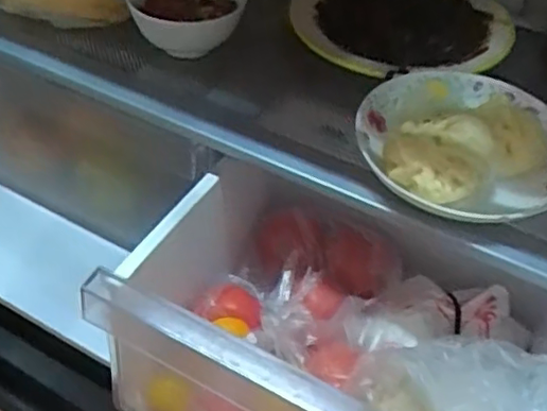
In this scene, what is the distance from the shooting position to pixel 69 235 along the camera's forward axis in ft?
2.418

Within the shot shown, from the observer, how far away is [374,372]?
542 millimetres

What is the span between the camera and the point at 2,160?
2.572 ft

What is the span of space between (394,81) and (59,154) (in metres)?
0.383

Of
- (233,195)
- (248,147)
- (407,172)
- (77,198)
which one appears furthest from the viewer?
(77,198)

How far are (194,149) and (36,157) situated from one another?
270mm

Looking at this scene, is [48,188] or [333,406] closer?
[333,406]

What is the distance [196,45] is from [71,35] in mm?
134

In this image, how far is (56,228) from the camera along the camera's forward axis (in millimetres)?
751

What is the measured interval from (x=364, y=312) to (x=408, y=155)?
167 mm

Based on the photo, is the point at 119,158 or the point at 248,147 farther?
the point at 119,158

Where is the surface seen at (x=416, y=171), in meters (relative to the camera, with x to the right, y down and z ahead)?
(0.104, -0.025, 0.482)

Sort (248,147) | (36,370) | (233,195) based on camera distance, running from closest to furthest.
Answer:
(248,147)
(233,195)
(36,370)

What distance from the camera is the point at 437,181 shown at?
0.482m

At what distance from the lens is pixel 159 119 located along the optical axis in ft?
1.866

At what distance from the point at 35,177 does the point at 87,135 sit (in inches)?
6.17

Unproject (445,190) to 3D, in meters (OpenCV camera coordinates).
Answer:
(0.125, -0.011, 0.482)

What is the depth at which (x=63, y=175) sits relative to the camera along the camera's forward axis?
0.752 meters

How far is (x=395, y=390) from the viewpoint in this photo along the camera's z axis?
538mm

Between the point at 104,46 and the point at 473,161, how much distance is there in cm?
36.3

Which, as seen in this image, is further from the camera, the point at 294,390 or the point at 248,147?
the point at 248,147

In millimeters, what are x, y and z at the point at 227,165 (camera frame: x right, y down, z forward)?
(-42, -36, 580)

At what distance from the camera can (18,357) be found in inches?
27.95
